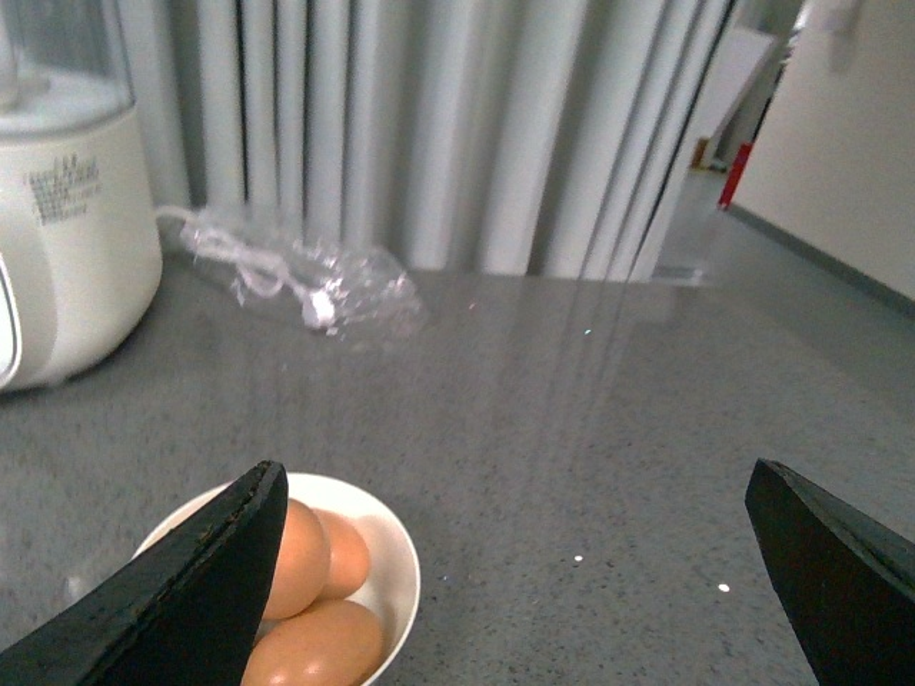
Tell me the horizontal and vertical moves to align the end effector with the white bowl at (398, 565). Answer in mm.
Answer:
Left 36 millimeters, down 145 millimeters
Let me know the depth of the white bowl at (398, 565). Answer in mm.
Answer:
259 millimeters
